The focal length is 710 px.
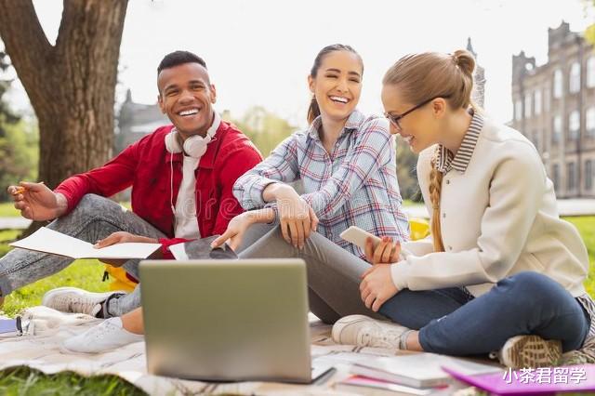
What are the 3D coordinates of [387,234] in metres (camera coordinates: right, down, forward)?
(0.37, 0.15, 2.95)

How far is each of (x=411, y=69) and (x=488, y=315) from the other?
819 mm

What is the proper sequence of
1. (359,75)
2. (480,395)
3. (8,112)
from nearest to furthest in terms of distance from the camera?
(480,395) → (359,75) → (8,112)

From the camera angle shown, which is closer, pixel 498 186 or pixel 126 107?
pixel 498 186

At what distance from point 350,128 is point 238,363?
1377 mm

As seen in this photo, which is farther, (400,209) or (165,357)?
(400,209)

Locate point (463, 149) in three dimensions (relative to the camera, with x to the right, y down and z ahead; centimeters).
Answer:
(55, -16, 234)

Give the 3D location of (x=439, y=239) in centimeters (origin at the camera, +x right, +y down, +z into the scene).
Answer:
(50, 15, 253)

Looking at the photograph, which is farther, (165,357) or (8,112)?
(8,112)

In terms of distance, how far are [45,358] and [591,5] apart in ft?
38.0

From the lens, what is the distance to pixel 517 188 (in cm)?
218

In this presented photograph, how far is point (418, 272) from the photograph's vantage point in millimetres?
2352

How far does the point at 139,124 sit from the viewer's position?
1437 inches

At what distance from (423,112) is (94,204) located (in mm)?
1677

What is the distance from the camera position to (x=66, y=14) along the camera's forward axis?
705cm

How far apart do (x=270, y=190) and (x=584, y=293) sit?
121 cm

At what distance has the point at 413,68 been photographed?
2320 mm

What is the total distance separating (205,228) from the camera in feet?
10.6

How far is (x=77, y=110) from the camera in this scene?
7.00m

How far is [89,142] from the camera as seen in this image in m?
7.00

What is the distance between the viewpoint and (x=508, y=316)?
2.07 m

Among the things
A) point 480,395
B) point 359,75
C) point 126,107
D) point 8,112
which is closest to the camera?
point 480,395

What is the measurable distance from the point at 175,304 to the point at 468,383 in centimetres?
81
